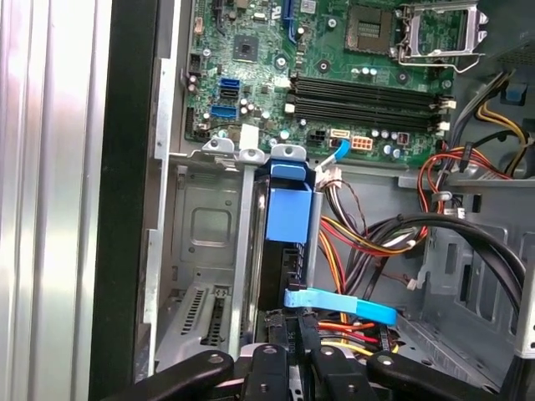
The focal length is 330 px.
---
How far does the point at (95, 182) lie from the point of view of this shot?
314mm
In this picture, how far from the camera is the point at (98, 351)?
147mm
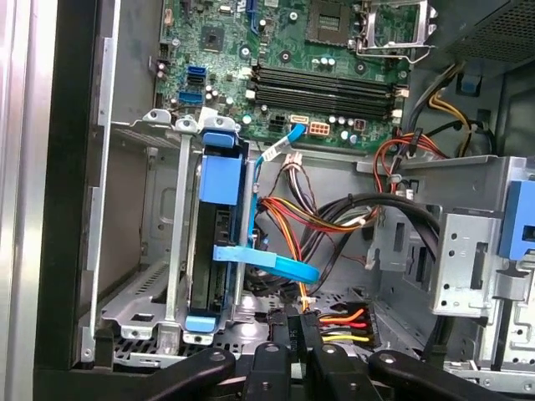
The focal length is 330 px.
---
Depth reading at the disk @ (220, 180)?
188mm
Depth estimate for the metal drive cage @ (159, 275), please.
284mm
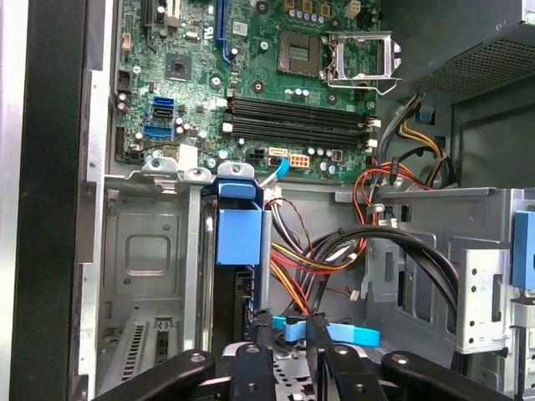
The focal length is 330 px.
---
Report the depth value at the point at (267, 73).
311mm
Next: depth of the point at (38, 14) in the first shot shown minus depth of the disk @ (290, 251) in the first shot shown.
127mm
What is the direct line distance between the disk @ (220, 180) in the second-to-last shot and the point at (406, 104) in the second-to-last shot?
247mm
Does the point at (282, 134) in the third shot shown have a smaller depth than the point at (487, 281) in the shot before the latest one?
no
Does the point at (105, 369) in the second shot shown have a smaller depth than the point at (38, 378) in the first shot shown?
yes
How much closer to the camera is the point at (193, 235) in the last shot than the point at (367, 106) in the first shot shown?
149mm
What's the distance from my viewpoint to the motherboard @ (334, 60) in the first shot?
304mm
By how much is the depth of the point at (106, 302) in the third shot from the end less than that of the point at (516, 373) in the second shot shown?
53mm
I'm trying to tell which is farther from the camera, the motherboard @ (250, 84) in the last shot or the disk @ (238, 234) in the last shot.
the motherboard
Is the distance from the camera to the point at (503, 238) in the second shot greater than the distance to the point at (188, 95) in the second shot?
no
